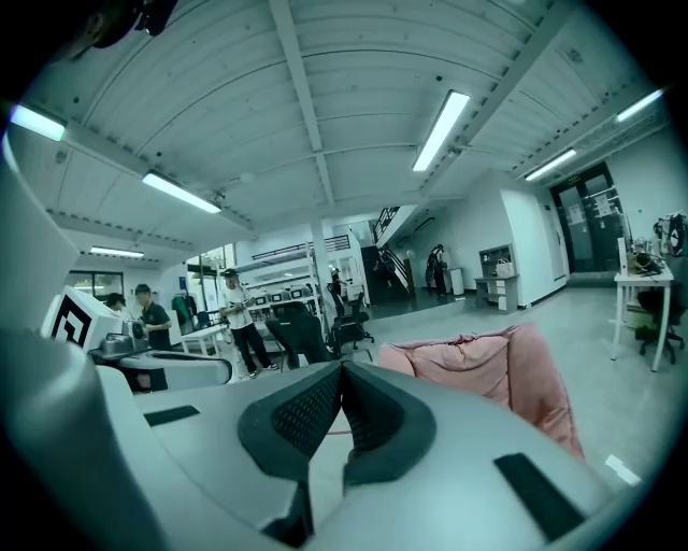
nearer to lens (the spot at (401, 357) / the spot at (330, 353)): The spot at (401, 357).
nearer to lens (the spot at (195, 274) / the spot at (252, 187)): The spot at (252, 187).
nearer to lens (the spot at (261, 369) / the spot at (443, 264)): The spot at (261, 369).
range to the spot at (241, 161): 1.56 m.
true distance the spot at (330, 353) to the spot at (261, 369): 1.48 m.
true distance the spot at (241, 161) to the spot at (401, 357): 2.54 m.
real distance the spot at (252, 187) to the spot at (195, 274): 4.24 m.
